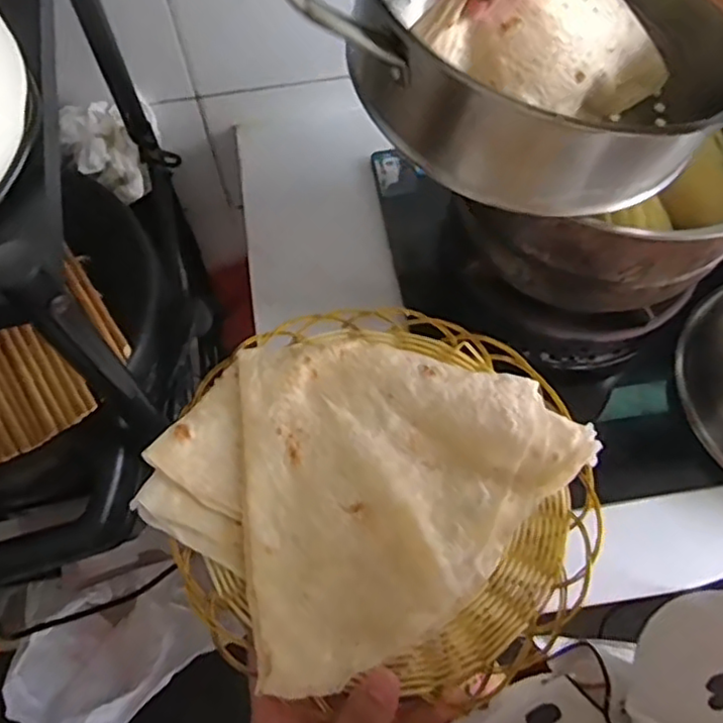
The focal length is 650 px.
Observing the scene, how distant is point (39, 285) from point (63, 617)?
706 millimetres

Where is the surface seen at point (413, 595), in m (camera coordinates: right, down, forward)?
(0.027, 0.122, 0.341)

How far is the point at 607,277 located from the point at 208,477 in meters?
0.329

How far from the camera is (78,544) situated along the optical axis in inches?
20.55

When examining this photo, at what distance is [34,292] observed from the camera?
31.2cm

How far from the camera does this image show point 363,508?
1.159 feet

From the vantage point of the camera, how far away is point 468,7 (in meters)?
0.397

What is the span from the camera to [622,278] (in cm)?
49.4

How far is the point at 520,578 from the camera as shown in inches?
14.14

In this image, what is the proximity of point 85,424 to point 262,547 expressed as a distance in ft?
0.811

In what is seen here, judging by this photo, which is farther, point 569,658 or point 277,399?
point 569,658

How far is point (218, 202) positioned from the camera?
39.18 inches

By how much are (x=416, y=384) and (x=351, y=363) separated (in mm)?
40

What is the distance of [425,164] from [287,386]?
0.165 m

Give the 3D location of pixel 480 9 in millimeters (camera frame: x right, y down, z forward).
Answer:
(72, -213, 400)

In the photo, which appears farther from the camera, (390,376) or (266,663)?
(390,376)

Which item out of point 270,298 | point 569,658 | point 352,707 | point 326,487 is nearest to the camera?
point 352,707

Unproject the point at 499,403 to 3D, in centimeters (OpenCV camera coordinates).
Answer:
(7.9, 2.4, 37.9)

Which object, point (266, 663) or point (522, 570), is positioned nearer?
point (266, 663)

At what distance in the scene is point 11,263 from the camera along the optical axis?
301mm

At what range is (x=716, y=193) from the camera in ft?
1.673

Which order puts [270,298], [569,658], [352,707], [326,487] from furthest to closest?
[270,298], [569,658], [326,487], [352,707]

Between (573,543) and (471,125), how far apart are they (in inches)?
9.68
